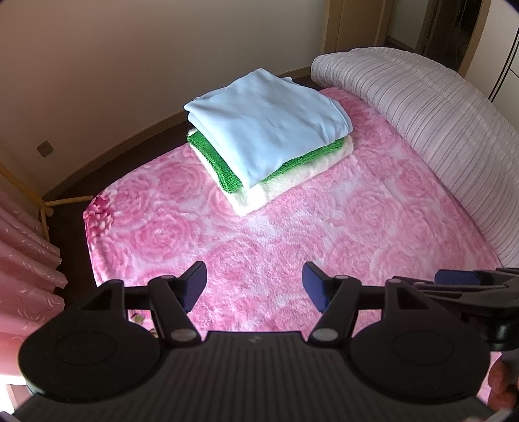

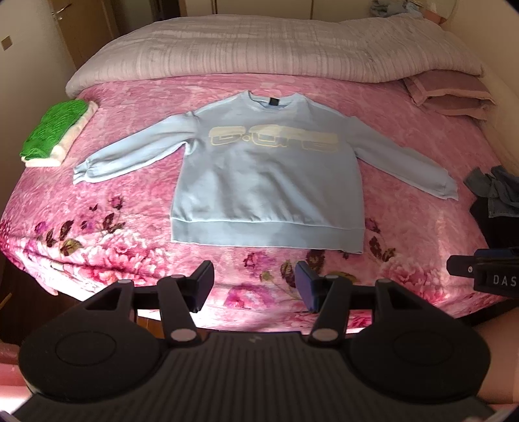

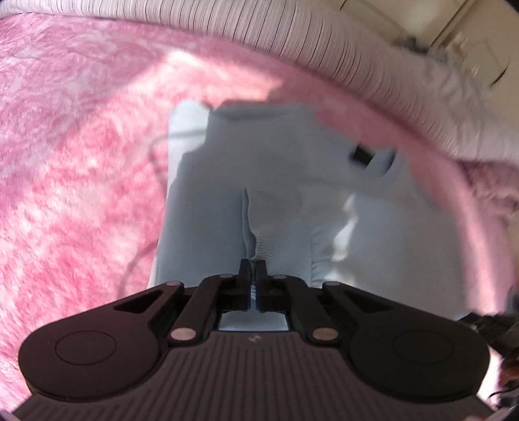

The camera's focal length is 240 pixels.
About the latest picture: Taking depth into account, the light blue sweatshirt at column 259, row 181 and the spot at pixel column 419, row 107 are 18.9 inches apart.
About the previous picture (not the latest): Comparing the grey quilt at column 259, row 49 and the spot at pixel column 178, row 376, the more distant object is the grey quilt at column 259, row 49.
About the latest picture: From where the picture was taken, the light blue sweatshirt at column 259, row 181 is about 8.5 inches away.
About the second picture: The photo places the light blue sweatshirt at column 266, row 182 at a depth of 22.5 inches.
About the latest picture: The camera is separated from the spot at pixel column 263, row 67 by 13.9 inches.
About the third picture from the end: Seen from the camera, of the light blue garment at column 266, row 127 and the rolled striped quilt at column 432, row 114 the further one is the rolled striped quilt.
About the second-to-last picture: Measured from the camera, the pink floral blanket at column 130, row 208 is 21.3 inches away.
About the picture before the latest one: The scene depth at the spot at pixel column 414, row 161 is 24.4 inches.
